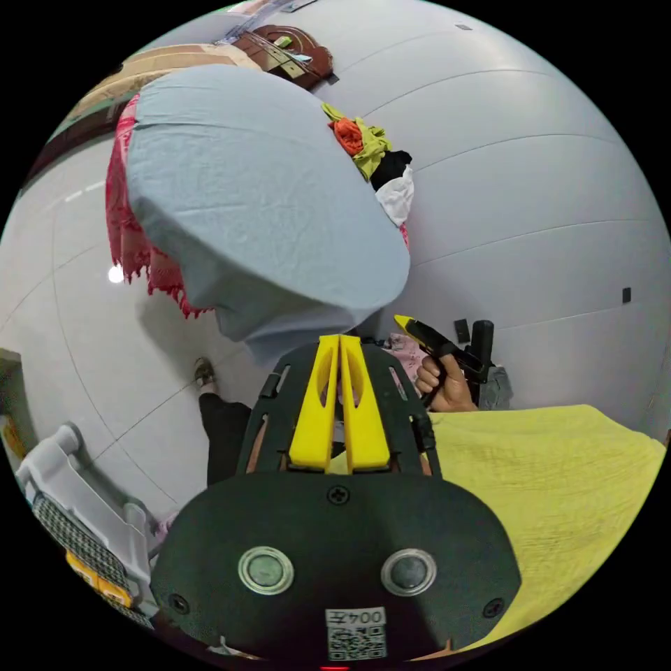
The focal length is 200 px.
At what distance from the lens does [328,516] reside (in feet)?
0.135

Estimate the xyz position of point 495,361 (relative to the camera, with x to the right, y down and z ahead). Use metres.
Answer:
(1.316, 0.155, 1.345)

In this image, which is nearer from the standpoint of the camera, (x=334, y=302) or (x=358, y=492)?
(x=358, y=492)

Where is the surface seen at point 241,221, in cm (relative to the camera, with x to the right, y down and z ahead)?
(-18.2, -22.5, 29.8)

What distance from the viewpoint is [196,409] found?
863 mm

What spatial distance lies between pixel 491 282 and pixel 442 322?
505mm

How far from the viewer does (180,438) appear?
771mm

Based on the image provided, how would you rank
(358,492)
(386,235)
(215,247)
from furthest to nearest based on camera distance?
1. (386,235)
2. (215,247)
3. (358,492)

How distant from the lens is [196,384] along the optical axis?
88.1 cm

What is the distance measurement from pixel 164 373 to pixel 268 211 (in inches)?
37.85

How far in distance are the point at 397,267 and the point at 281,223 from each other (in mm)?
593

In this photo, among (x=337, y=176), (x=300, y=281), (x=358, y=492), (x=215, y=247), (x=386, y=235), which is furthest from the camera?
(x=386, y=235)

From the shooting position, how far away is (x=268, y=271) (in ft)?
1.103

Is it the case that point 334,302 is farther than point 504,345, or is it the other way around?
point 504,345

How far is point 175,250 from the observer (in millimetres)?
251

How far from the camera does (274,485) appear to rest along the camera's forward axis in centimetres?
4.7

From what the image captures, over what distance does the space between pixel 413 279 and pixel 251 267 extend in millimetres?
1354

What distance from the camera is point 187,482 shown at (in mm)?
734

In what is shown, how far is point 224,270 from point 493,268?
1.493 metres

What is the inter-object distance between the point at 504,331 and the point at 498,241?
2.211 feet

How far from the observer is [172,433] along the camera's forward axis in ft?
2.450

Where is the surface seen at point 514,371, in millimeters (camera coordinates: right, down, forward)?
(1501, 247, 1275)
